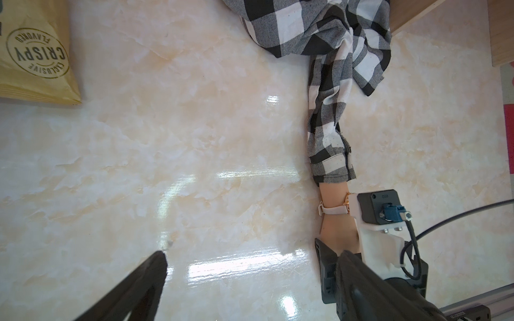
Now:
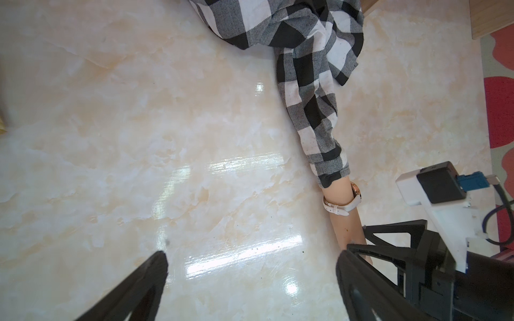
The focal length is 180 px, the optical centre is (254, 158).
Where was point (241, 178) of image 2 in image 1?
[271, 170]
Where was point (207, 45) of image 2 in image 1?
[252, 48]
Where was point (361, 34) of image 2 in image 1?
[388, 50]
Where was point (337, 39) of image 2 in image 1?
[368, 53]
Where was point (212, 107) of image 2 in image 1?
[251, 102]
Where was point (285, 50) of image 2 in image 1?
[317, 57]
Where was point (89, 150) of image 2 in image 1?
[143, 128]
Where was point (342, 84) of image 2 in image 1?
[368, 95]
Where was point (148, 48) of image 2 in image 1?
[202, 46]
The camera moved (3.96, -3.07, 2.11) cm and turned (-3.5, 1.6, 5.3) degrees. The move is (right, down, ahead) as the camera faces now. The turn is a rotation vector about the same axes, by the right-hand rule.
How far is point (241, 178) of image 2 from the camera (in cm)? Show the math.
In image 1: (271, 170)
Lens distortion: small
Without the rotation = (271, 170) rotated by (3.5, -1.6, -5.3) degrees = (266, 158)
Parallax in x = 266 - 241 = 25 px
Pixels from centre = 266 - 254 = 12 px
Depth = (focal length · move right - pixels from centre · move ahead) / parallax = (180 · 3.96 - 12 · 2.11) / 25 = (712.8 - 25.32) / 25 = 687.48 / 25 = 27.5 cm
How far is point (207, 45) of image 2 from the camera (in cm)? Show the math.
In image 1: (252, 48)
Lens distortion: small, but non-square pixels can throw off triangulation
Estimated depth ≈ 26.3 cm
